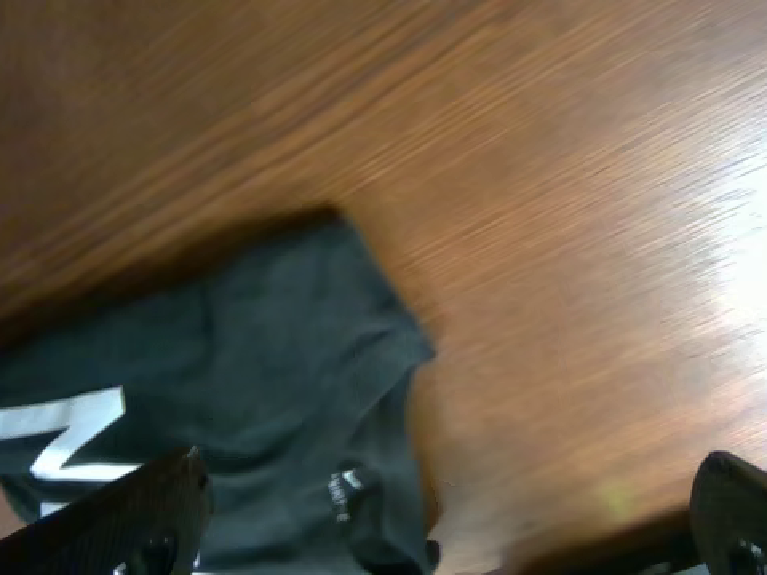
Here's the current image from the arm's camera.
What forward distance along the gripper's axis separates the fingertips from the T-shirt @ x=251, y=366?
6.4 inches or so.
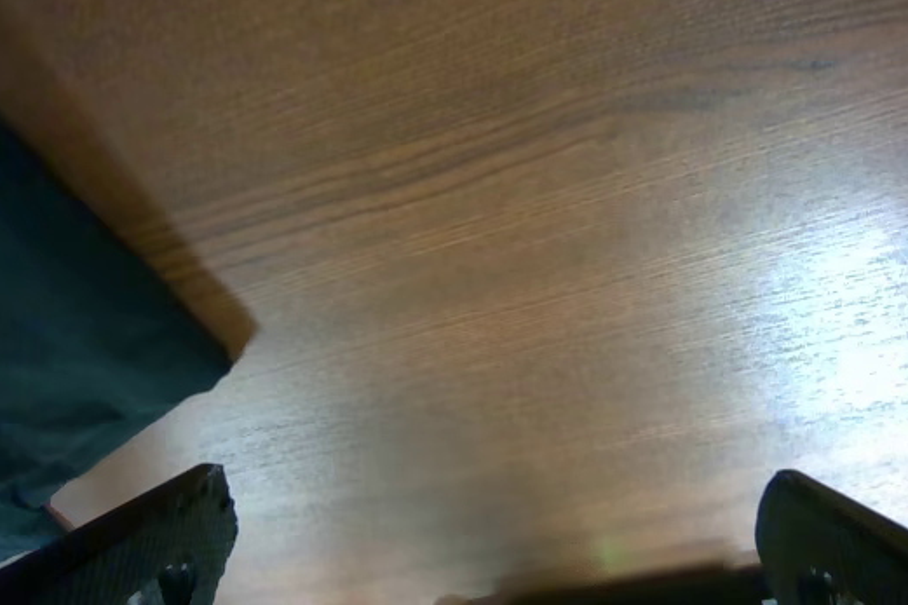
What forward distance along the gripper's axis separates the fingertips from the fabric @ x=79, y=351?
7.6 inches or so.
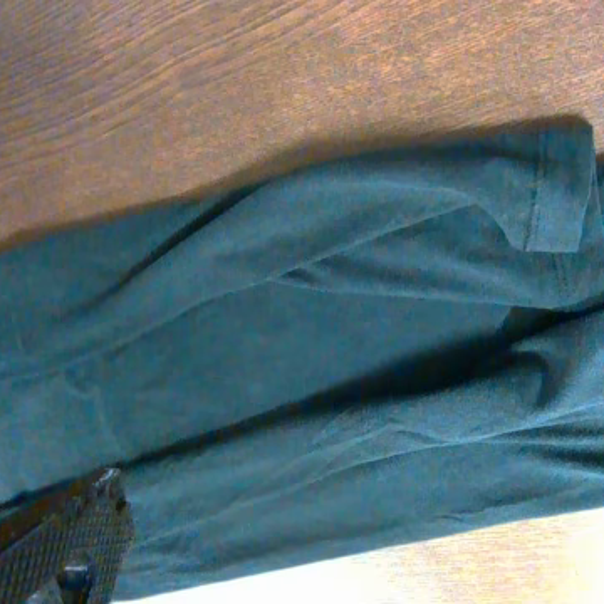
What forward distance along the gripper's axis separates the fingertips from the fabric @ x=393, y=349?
7.4 inches or so.
